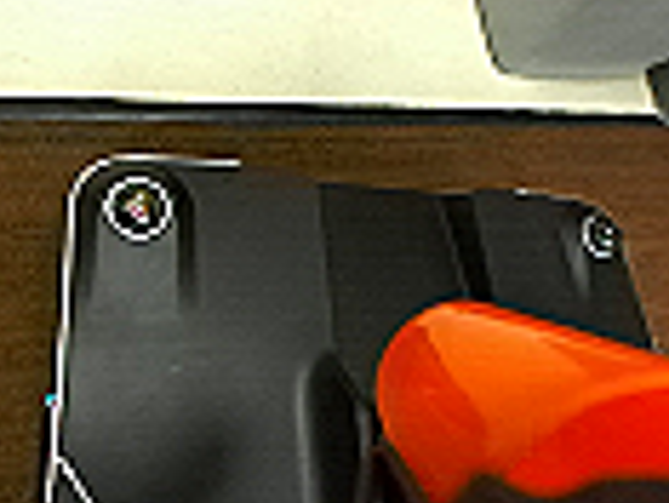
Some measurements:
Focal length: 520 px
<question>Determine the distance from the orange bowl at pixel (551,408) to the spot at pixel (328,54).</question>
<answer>About 33.9 in.</answer>
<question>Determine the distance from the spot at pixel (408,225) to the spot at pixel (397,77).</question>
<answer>About 16.1 in.</answer>
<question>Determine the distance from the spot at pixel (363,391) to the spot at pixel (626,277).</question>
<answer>About 15.4 in.</answer>
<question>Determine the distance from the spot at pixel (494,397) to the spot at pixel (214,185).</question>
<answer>About 16.0 in.</answer>
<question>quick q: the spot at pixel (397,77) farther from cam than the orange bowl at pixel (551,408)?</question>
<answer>Yep.</answer>
